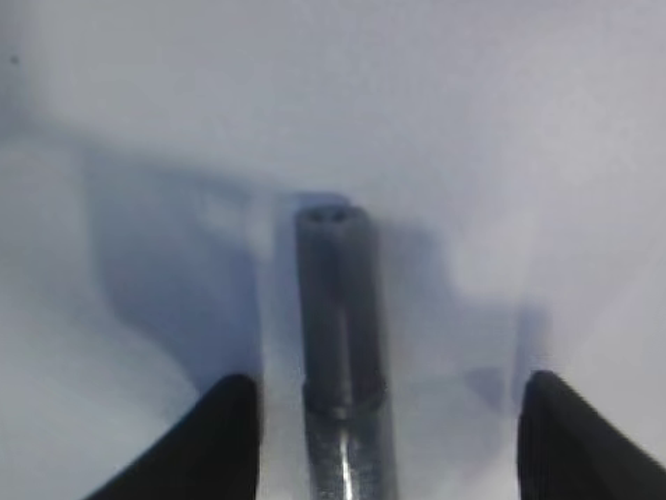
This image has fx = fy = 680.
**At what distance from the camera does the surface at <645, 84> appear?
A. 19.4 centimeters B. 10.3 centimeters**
B

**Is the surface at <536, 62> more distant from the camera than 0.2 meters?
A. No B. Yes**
A

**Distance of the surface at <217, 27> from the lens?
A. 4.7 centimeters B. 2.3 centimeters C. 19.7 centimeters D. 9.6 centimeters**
D

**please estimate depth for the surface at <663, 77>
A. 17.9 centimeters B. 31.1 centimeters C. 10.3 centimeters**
C

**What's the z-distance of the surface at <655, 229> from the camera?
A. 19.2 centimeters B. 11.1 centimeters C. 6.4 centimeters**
B

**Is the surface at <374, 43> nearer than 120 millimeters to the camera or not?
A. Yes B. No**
A

